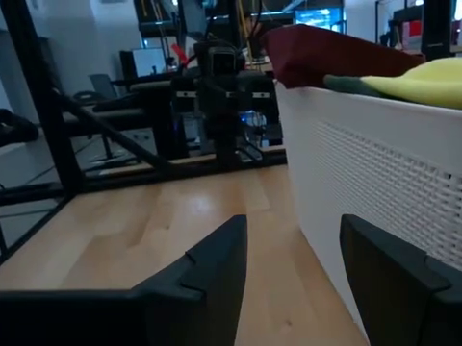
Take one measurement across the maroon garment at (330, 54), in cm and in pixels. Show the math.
Actual size ≈ 11.3 cm
Edge pixels: (269, 56), (406, 52)
Size in pixels = √((406 − 269)² + (56 − 52)²) = 137 px
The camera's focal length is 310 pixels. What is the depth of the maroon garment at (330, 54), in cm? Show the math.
Distance = focal length × actual size / size in pixels = 310 × 11.3 / 137 = 25.6 cm
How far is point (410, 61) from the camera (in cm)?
23.4
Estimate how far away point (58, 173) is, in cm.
70.5
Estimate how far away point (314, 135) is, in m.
0.28
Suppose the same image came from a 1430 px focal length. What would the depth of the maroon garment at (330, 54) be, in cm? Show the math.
Distance = focal length × actual size / size in pixels = 1430 × 11.3 / 137 = 117.9 cm
